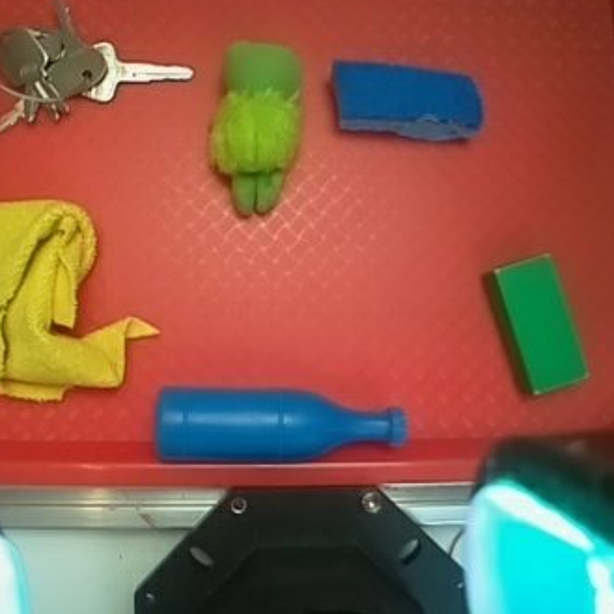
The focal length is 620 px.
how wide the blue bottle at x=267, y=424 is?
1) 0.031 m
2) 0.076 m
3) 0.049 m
1) 0.031 m
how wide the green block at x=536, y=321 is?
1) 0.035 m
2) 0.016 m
1) 0.035 m
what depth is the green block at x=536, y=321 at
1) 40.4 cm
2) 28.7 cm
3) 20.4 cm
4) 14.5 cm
2) 28.7 cm
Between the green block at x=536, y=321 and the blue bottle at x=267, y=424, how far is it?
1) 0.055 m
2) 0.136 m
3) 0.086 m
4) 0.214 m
2) 0.136 m
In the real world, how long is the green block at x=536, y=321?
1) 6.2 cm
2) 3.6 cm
1) 6.2 cm
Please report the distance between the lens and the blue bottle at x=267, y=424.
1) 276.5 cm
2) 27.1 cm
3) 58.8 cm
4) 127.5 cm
2) 27.1 cm
